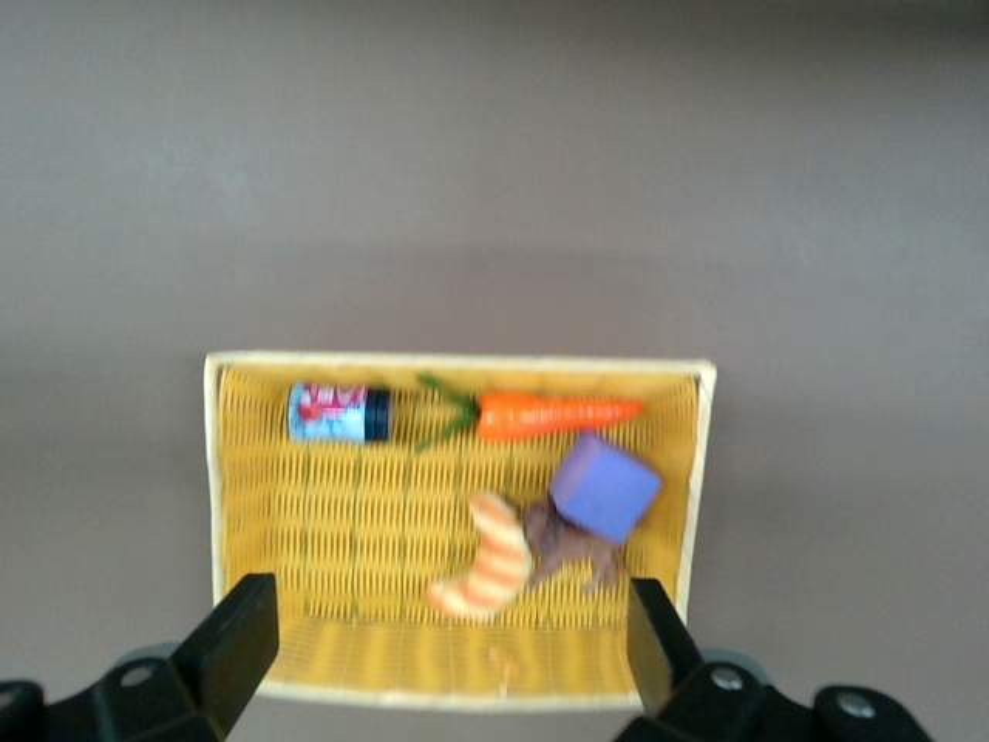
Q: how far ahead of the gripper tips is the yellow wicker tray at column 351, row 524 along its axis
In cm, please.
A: Along the tool axis, the yellow wicker tray at column 351, row 524 sits beyond the tool tip by 35.9 cm.
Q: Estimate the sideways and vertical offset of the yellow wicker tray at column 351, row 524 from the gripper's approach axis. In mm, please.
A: The sideways and vertical offset from the gripper's axis to the yellow wicker tray at column 351, row 524 is 117 mm to the left and 117 mm down.
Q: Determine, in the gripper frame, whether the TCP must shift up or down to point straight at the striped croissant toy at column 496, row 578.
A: In the end effector's frame, the vertical direction toward the striped croissant toy at column 496, row 578 is down.
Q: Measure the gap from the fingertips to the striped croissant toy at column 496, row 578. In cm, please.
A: Measured from the fingertips, the striped croissant toy at column 496, row 578 is 36.6 cm away.
